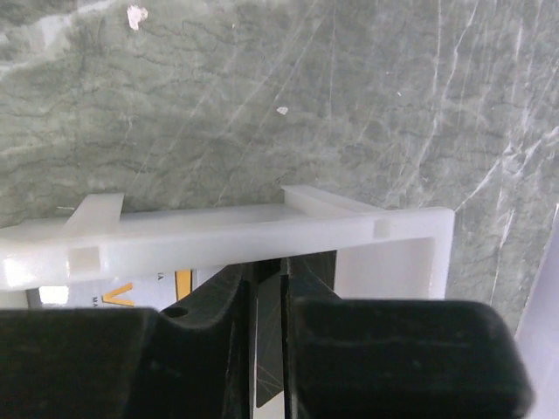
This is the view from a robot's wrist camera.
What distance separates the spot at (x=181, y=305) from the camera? 0.080 m
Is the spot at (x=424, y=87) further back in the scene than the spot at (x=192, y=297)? Yep
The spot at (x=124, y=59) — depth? 0.145 m
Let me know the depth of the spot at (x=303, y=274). 0.102 m
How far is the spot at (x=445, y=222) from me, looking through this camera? 0.139 m
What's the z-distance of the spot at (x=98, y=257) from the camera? 0.093 m
